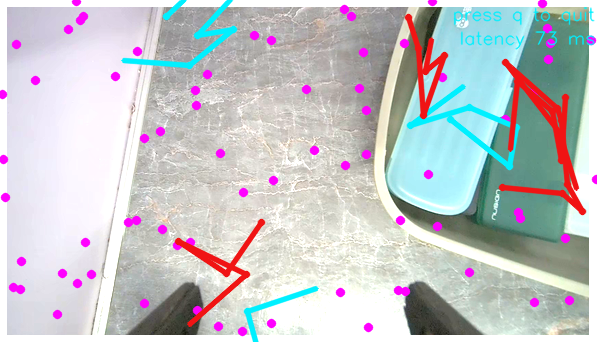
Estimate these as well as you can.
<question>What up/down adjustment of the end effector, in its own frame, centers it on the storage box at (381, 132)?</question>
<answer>Up: 1.9 cm</answer>
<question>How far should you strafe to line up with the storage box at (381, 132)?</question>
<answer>Right: 7.5 cm</answer>
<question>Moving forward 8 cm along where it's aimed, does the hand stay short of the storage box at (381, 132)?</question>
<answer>Yes</answer>
